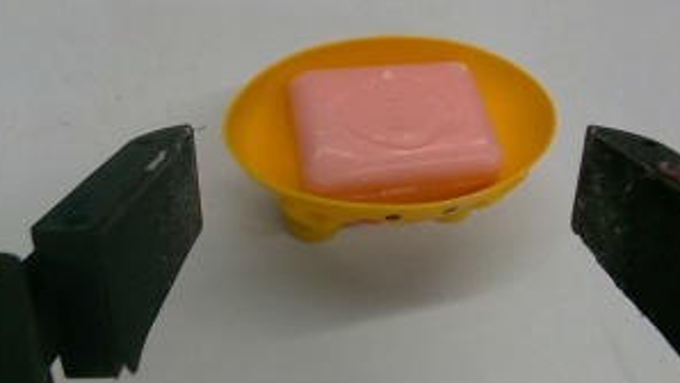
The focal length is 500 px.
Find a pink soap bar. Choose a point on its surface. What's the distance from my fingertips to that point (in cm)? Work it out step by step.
Where the fingertips would meet: pixel (385, 154), depth ~ 11.2 cm
Pink soap bar: pixel (398, 144), depth ~ 17.8 cm
Forward = object depth - fingertip depth = 17.8 - 11.2 = 6.6 cm
Right of the fingertips ~ 1.1 cm
Down from the fingertips ~ 0.1 cm
Straight-line distance = sqrt(forward**2 + right**2 + down**2) = sqrt(6.6**2 + 1.1**2 + 0.1**2) = 6.7 cm
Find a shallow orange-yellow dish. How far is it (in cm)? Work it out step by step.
Pixel: (261, 142)
Edges: (234, 154), (553, 109)
Apparent size = sqrt((553 - 234)**2 + (154 - 109)**2) = 322 px
Real size ~ 12.5 cm
Distance from the camera = focal length * real size / apparent size = 500 * 12.5 / 322 = 19.4 cm
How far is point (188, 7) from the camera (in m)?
0.277
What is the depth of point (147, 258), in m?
0.075
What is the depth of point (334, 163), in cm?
17.3
